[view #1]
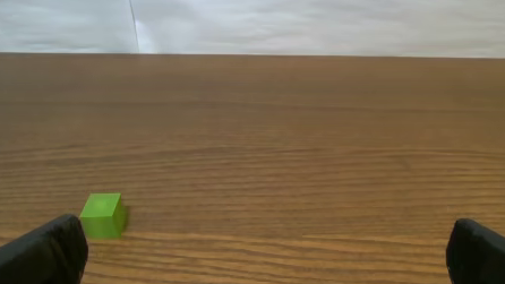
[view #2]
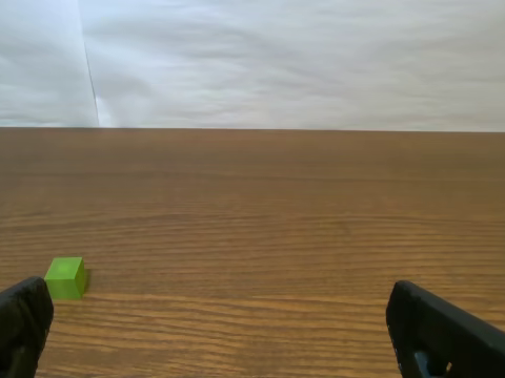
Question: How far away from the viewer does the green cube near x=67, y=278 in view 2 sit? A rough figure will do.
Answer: From the lens, the green cube near x=67, y=278 in view 2 is about 276 millimeters away.

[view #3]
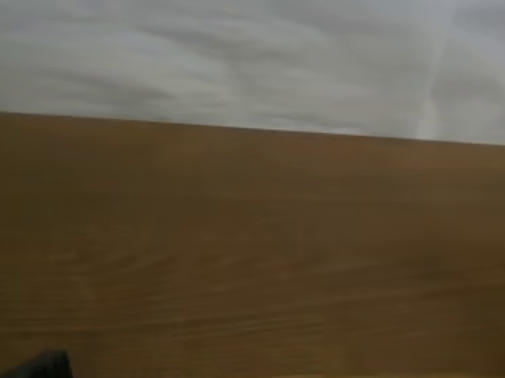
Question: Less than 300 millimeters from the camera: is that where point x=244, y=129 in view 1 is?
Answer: no

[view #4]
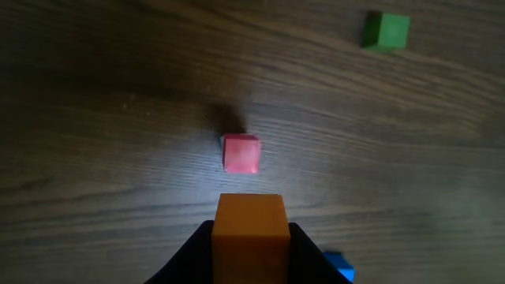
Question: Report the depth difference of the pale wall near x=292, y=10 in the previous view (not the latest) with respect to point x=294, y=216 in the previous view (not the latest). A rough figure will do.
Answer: The offset in depth of the pale wall near x=292, y=10 in the previous view (not the latest) relative to point x=294, y=216 in the previous view (not the latest) is 99 millimeters.

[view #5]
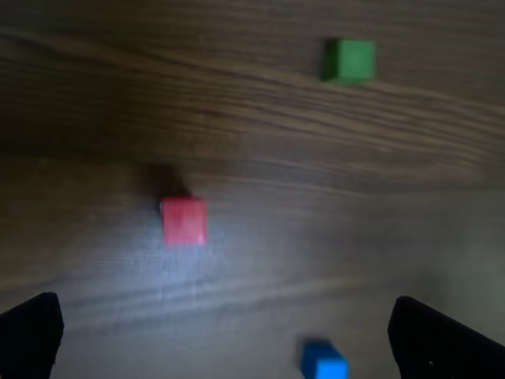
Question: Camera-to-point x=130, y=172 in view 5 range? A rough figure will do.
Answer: The picture puts point x=130, y=172 in view 5 at a depth of 235 millimeters.

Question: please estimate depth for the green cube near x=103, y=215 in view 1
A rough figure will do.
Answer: Looking through the camera, the green cube near x=103, y=215 in view 1 is about 300 millimeters away.

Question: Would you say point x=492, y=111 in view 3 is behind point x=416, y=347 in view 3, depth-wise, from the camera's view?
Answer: yes

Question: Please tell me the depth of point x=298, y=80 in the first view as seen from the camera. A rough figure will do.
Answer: Point x=298, y=80 in the first view is at a depth of 537 millimeters.

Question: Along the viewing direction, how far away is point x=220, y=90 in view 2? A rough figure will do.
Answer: The z-distance from the camera to point x=220, y=90 in view 2 is 584 millimeters.

